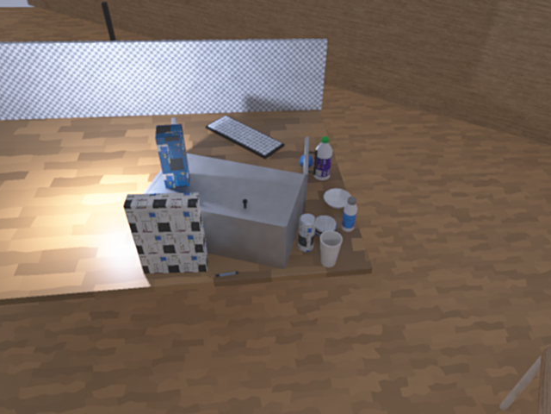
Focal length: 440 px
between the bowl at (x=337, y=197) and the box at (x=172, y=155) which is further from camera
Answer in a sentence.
Checking the bowl at (x=337, y=197) against the box at (x=172, y=155), the farther from the camera turns out to be the bowl.
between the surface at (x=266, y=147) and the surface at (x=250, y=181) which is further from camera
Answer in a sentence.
Checking the surface at (x=266, y=147) against the surface at (x=250, y=181), the farther from the camera turns out to be the surface at (x=266, y=147).
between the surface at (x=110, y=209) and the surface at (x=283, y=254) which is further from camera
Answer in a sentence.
Checking the surface at (x=110, y=209) against the surface at (x=283, y=254), the farther from the camera turns out to be the surface at (x=110, y=209).
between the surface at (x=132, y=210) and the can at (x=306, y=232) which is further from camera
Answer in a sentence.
Checking the surface at (x=132, y=210) against the can at (x=306, y=232), the farther from the camera turns out to be the can at (x=306, y=232).
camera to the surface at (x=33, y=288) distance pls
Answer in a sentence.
Measured from the camera, the surface at (x=33, y=288) is 4.4 ft away.
